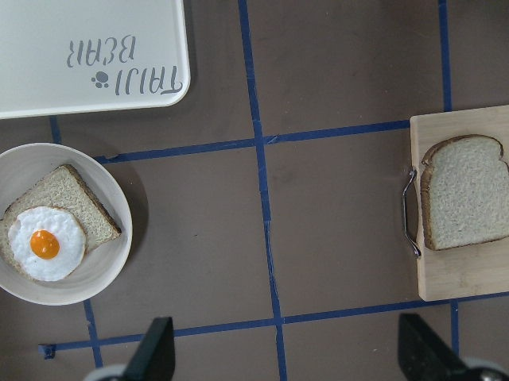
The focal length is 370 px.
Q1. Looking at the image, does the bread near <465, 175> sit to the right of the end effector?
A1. yes

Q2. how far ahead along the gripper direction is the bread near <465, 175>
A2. 0.29 m

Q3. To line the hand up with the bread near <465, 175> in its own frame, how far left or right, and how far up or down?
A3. right 0.24 m, up 0.04 m

